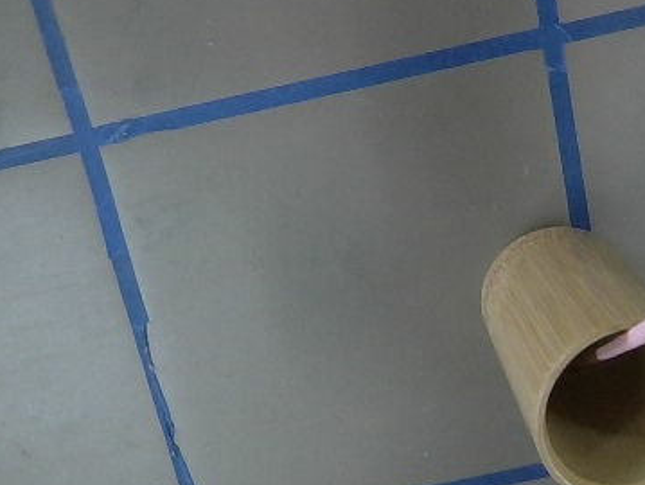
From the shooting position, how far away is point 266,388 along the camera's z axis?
1.514ft

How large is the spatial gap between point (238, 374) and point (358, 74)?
0.572 ft

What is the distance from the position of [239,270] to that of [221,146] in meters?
0.066

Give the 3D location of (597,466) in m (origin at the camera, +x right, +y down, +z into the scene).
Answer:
(0.116, 0.095, 0.352)

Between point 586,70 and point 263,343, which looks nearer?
point 586,70

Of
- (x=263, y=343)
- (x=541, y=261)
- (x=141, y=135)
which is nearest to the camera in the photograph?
(x=541, y=261)

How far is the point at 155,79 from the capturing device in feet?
1.353

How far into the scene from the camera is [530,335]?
1.143ft

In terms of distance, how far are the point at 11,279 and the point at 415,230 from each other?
0.212 metres

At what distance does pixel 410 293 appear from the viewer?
444mm

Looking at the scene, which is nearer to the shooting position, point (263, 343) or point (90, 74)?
point (90, 74)

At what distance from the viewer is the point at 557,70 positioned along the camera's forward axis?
0.407m

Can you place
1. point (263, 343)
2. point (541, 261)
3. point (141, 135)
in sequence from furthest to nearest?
point (263, 343) → point (141, 135) → point (541, 261)

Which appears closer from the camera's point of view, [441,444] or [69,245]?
[69,245]

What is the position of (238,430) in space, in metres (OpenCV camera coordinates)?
(-0.046, 0.103, 0.469)

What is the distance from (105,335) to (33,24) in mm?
163

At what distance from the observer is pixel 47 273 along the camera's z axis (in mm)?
444

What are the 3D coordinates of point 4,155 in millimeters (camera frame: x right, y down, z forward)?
(-159, -44, 426)

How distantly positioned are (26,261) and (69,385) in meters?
0.072

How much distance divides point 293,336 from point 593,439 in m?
0.163

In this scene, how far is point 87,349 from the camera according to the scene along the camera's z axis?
1.498ft

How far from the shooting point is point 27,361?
46.0 centimetres

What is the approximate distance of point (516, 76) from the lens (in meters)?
0.408
